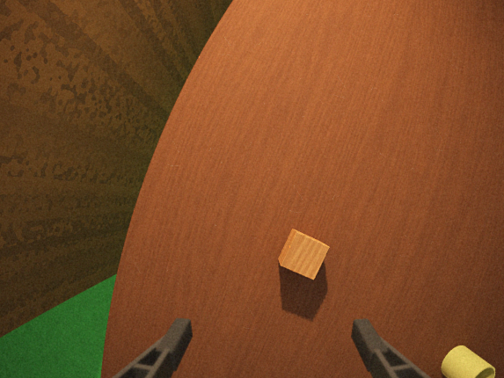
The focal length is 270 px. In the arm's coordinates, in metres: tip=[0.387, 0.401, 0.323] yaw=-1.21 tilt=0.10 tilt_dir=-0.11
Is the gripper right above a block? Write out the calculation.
Block: at (303, 254)
Going straight down, the gripper lands at: (263, 242)
Offset right in the image ≈ 0.046 m
Offset up in the image ≈ -0.008 m
Image right, in the arm's axes = (cos(yaw), sin(yaw)) = (cos(-1.21), sin(-1.21)) = (0.353, -0.936)
Image up, in the arm's axes = (-sin(yaw), cos(yaw)) = (0.936, 0.353)
Move = offset right × image right + offset up × image up = 0.046 × (0.353, -0.936) + (-0.008) × (0.936, 0.353) = (0.009, -0.046) m
Target = tip + move = (0.387, 0.401) + (0.009, -0.046) = (0.396, 0.355) m
Distance to move = √(0.009² + (-0.046)²) = 0.047 m
Lined up (within 0.02 m)? 0.047 ≥ 0.02, so no
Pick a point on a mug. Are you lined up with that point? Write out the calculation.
Mug: at (465, 371)
Going straight down, the gripper lands at: (263, 242)
Offset right in the image ≈ 0.337 m
Offset up in the image ≈ -0.217 m
Image right, in the arm's axes = (cos(yaw), sin(yaw)) = (cos(-1.21), sin(-1.21)) = (0.353, -0.936)
Image up, in the arm's axes = (-sin(yaw), cos(yaw)) = (0.936, 0.353)
Move = offset right × image right + offset up × image up = 0.337 × (0.353, -0.936) + (-0.217) × (0.936, 0.353) = (-0.084, -0.392) m
Target = tip + move = (0.387, 0.401) + (-0.084, -0.392) = (0.303, 0.009) m
Distance to move = √((-0.084)² + (-0.392)²) = 0.401 m
Lined up (within 0.02 m)? 0.401 ≥ 0.02, so no
